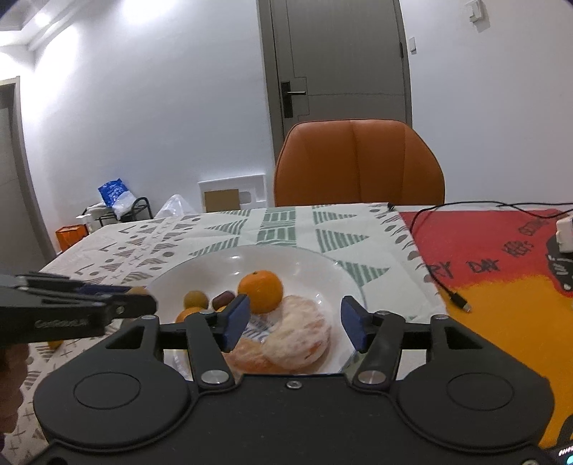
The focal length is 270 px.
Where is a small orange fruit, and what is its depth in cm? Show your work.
Location: (263, 286)
Edge pixels: (250, 274), (275, 308)
Apparent size = sqrt((275 - 250)**2 + (308 - 274)**2) = 42 px
Physical size ~ 3.8 cm
Distance from the camera = focal length * physical size / apparent size = 270 * 3.8 / 42 = 24.4 cm
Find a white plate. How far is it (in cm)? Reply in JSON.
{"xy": [309, 275], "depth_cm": 25.4}
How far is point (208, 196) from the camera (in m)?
1.718
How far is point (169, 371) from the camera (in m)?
0.054
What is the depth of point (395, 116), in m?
1.470
